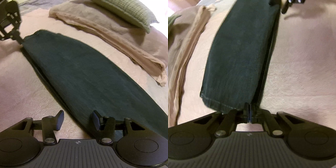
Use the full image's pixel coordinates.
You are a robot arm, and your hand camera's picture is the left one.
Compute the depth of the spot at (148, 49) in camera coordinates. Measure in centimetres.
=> I'd say 33.4 centimetres.
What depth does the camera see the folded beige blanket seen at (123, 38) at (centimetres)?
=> About 36.8 centimetres.
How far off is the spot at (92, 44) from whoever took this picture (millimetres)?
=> The depth is 352 millimetres.
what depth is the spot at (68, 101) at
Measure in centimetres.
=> Roughly 16.0 centimetres.
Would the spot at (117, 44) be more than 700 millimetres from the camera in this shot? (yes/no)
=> no
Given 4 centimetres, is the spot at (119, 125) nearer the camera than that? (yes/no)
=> no
